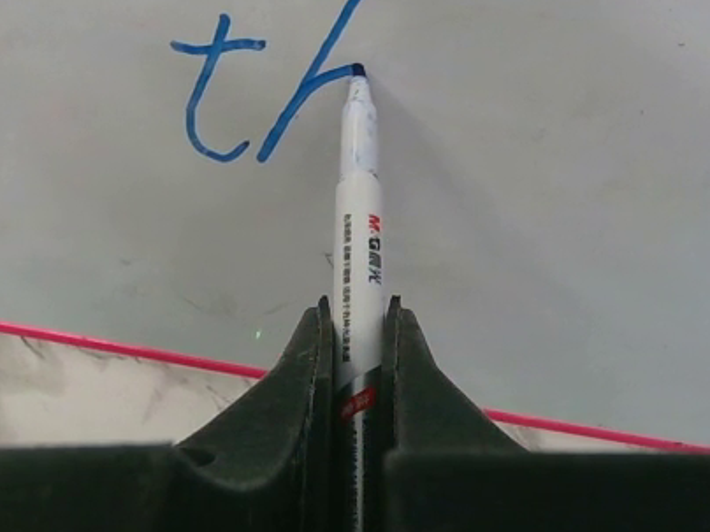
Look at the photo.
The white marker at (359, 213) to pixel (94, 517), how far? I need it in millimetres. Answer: 109 mm.
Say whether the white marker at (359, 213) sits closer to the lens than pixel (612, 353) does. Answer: Yes.
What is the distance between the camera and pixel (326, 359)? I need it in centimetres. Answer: 10.8 cm.
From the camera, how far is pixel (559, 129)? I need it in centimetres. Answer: 16.1 cm.
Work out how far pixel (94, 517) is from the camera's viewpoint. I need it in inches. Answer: 1.3 in.
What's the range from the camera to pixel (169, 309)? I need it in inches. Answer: 9.2 in.
